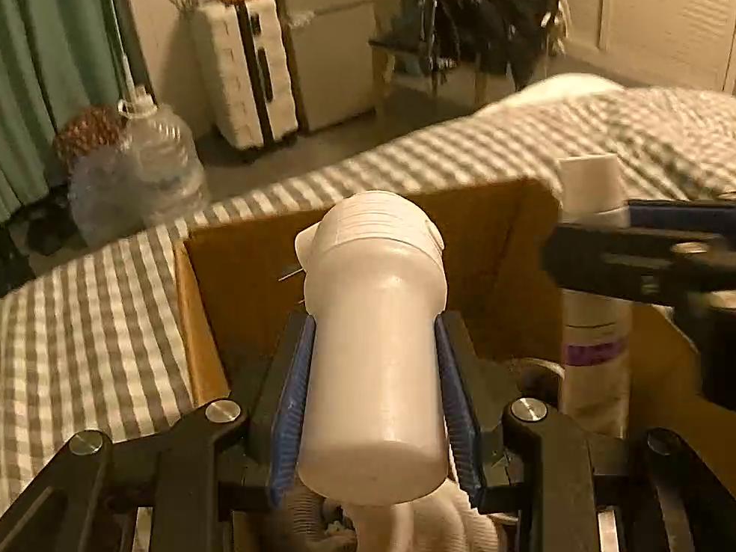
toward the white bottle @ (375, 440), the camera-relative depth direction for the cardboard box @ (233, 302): closer
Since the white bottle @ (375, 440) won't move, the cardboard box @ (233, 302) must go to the right in the image to meet it.
